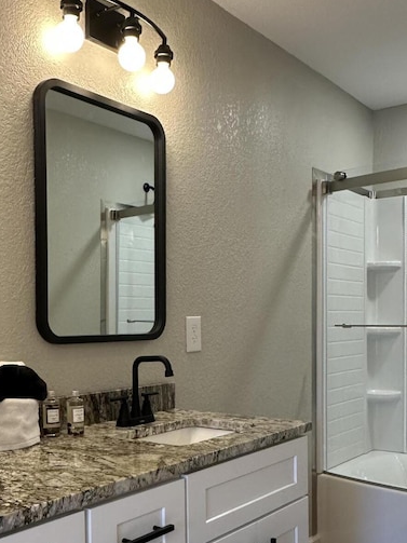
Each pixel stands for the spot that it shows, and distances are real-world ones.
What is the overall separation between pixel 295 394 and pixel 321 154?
1.20 metres

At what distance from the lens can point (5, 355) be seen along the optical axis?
156cm

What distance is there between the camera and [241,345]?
8.13 feet

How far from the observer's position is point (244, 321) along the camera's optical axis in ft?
8.22

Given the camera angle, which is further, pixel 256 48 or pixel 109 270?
pixel 256 48

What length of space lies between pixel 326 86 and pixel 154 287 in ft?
5.65

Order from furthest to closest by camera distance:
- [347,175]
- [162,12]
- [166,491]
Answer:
[347,175]
[162,12]
[166,491]

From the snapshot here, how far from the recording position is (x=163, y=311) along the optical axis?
2.07 metres

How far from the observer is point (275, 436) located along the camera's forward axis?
1645 mm

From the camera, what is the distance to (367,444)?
312cm

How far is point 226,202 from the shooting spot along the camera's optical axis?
2442 mm

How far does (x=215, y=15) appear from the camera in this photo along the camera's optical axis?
8.06 ft

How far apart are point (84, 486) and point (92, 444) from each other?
0.40 m

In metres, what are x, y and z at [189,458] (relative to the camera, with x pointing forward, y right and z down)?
(1.34, -0.03, 0.42)

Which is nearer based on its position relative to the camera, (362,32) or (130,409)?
(130,409)

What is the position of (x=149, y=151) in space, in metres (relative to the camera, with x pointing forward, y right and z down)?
(2.07, -0.18, -0.39)

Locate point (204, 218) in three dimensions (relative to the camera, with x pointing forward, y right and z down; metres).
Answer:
(2.32, 0.00, -0.19)

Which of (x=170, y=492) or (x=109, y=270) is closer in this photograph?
(x=170, y=492)

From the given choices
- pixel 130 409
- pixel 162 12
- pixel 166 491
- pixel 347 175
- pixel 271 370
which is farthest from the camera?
pixel 347 175

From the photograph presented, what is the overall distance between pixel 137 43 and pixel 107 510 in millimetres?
1366

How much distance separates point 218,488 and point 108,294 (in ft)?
2.37

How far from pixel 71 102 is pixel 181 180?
0.53 meters

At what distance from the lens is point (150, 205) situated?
206 cm
